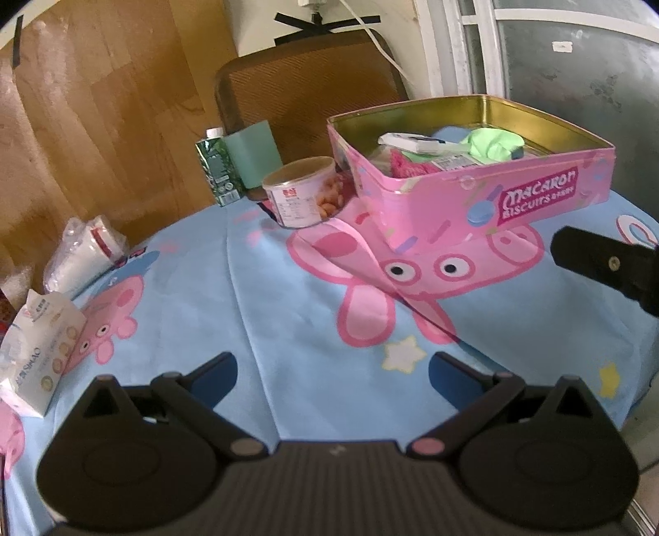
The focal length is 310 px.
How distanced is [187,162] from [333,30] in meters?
0.374

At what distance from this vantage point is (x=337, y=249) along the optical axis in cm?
27.4

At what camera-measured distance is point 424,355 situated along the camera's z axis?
0.179 meters

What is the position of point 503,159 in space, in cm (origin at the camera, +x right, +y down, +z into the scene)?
(17.7, -13.1, 27.5)

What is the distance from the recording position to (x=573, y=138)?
0.277 metres

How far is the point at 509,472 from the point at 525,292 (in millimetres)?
183

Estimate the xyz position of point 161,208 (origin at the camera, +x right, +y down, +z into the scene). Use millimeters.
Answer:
(-326, -137, 488)

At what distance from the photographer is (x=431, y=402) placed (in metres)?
0.157

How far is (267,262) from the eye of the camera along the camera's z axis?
28.0 centimetres

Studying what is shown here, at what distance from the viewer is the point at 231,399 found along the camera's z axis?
0.181 m

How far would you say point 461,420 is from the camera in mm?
66

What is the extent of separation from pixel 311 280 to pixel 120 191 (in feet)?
1.481

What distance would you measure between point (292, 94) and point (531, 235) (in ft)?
1.478

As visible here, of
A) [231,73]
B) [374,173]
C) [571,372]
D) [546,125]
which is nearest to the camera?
[571,372]

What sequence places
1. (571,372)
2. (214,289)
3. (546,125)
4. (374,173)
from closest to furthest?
(571,372), (374,173), (214,289), (546,125)

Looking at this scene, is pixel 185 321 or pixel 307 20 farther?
pixel 307 20

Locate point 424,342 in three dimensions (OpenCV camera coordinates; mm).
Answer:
(55, 38, 185)

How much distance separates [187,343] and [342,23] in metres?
0.602

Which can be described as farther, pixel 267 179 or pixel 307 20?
pixel 307 20

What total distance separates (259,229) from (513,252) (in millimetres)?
263

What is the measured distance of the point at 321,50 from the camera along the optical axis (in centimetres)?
43.8

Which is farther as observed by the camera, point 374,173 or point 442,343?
point 374,173

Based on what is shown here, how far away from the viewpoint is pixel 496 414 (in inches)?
2.66
